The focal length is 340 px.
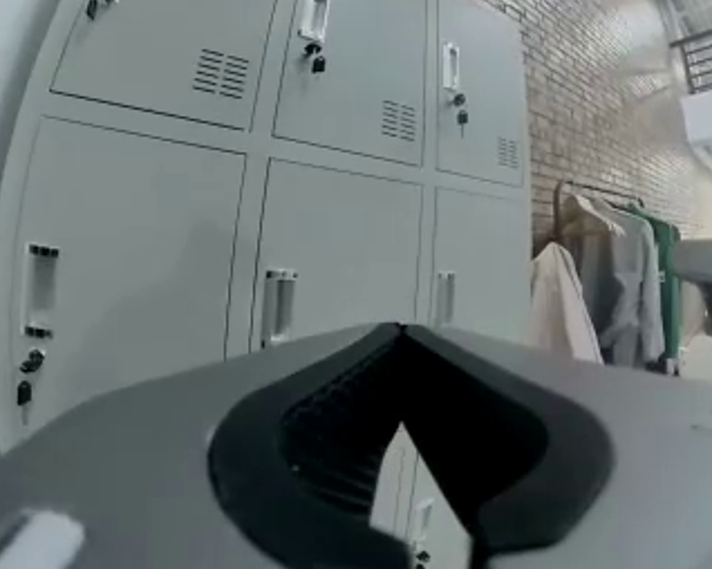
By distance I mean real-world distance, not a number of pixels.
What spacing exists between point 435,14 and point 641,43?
9.219 ft

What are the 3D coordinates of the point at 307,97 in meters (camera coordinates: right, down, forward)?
(-0.067, -0.242, 0.394)

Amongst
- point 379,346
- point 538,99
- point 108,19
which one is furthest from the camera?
point 538,99

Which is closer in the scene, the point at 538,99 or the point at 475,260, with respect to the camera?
the point at 475,260

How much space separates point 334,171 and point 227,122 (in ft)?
0.505

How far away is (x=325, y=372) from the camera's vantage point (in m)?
0.086

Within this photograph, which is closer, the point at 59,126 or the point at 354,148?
the point at 59,126

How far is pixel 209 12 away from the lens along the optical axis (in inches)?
12.12

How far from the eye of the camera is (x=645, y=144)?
5.941 feet

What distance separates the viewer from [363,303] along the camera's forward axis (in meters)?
0.488

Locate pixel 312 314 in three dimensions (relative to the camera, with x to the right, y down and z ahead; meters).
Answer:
(-0.056, 0.040, 0.453)

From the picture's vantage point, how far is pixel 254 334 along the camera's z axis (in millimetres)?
421

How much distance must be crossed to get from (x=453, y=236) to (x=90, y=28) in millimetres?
591

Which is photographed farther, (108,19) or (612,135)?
(612,135)

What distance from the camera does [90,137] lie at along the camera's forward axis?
0.287 meters

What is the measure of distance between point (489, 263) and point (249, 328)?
420mm

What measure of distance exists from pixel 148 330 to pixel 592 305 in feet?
4.603

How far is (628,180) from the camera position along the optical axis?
1706 millimetres

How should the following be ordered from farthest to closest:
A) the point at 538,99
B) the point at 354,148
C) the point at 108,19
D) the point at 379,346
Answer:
the point at 538,99 > the point at 354,148 > the point at 108,19 > the point at 379,346

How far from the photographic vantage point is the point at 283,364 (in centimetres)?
8.7

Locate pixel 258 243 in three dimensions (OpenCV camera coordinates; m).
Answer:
(-0.117, -0.046, 0.403)

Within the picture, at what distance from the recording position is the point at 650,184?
1.892 meters

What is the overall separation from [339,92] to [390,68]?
0.355ft
